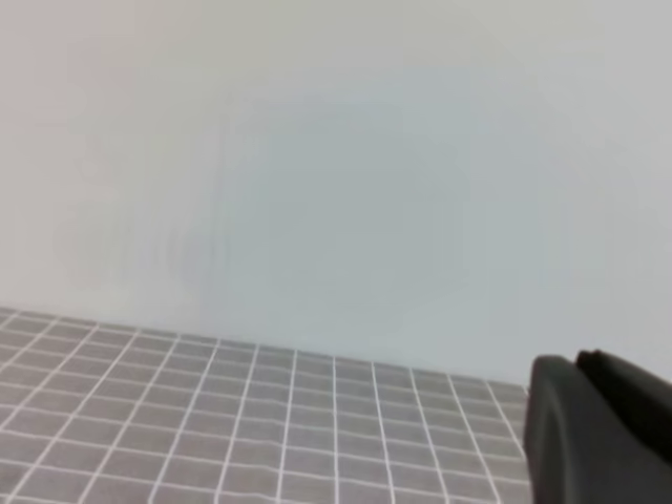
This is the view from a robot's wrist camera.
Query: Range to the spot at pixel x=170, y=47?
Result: 0.69 m from the camera.
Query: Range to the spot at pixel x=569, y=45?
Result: 0.67 m from the camera.
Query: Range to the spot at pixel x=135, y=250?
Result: 0.76 m from the camera.
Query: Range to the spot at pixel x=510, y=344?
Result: 0.79 m from the camera.
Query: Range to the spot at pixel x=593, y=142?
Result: 0.71 m from the camera.
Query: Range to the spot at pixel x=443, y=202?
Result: 0.73 m from the camera.
